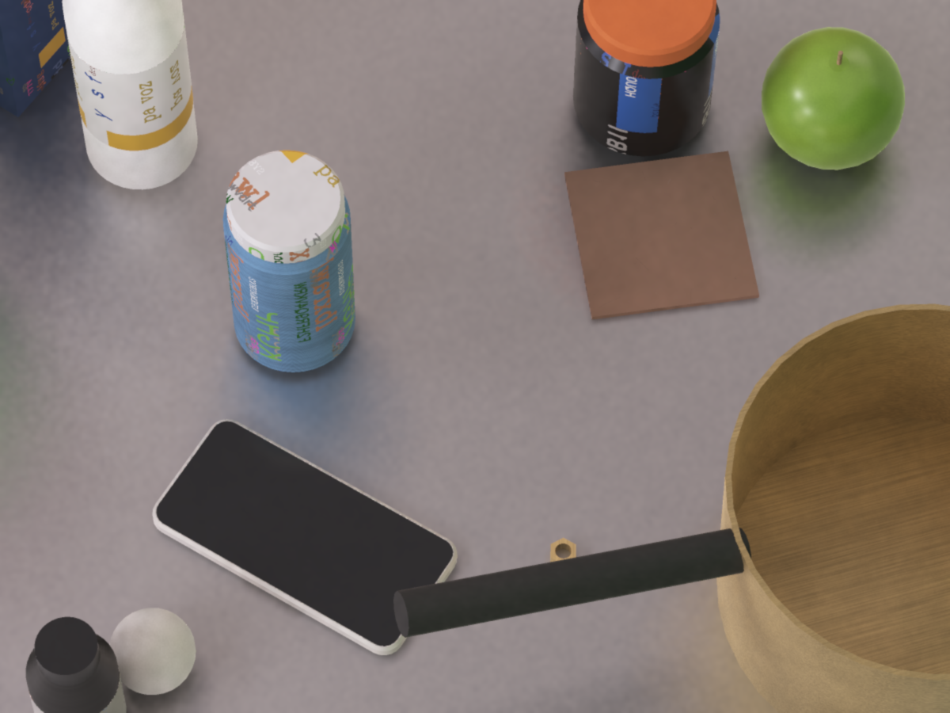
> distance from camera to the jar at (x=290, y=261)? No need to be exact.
Approximately 1.8 m.
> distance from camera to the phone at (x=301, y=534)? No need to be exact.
Approximately 1.9 m.
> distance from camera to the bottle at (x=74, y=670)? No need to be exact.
Approximately 1.8 m.
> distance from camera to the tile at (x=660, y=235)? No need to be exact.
Approximately 2.0 m.
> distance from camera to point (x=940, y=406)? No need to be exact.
Approximately 1.9 m.
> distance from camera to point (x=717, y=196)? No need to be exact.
Approximately 2.0 m.
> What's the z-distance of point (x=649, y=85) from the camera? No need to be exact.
Approximately 1.9 m.
